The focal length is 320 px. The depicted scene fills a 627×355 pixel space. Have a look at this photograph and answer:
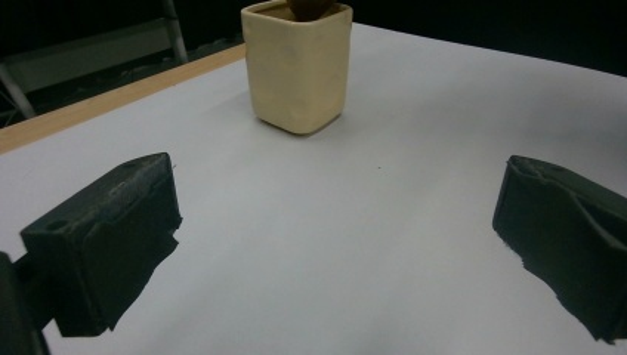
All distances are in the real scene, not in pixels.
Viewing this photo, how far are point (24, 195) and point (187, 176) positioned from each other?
4.99 inches

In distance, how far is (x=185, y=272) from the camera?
8.16 inches

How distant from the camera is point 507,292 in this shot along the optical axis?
0.200 metres

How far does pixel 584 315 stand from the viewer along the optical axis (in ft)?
0.194

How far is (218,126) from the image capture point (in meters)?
0.343

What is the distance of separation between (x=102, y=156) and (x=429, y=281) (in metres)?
0.302

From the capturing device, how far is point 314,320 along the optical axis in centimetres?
18.5

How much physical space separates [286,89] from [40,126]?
1.013ft

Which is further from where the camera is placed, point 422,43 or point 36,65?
point 36,65

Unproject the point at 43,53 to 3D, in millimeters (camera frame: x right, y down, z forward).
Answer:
(-1129, -518, 1331)

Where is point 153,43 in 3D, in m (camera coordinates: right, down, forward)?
(-0.830, -0.693, 1.647)

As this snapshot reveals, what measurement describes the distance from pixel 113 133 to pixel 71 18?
1.572m

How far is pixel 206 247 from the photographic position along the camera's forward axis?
22.3cm

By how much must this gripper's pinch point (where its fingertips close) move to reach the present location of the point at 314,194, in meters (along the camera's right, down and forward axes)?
(-0.004, 0.018, 0.158)

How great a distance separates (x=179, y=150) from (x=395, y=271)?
0.226 metres

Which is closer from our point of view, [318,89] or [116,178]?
[116,178]

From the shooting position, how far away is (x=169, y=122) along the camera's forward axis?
349 mm

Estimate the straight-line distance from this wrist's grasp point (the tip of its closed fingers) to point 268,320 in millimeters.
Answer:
119

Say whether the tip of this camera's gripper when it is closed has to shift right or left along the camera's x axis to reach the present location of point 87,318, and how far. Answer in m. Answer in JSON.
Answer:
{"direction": "left", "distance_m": 0.046}

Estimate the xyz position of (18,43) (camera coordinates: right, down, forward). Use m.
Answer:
(-1.220, -0.555, 1.321)

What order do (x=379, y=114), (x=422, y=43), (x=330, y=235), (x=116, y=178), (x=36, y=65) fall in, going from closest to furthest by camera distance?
(x=116, y=178), (x=330, y=235), (x=379, y=114), (x=422, y=43), (x=36, y=65)

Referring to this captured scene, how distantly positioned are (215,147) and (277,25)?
0.127m

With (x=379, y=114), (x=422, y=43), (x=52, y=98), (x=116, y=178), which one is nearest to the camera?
(x=116, y=178)

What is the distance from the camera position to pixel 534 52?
571mm

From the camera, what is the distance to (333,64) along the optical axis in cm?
29.8

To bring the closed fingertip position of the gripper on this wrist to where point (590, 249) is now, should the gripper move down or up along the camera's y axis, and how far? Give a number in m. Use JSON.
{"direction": "down", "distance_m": 0.017}

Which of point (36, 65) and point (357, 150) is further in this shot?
point (36, 65)
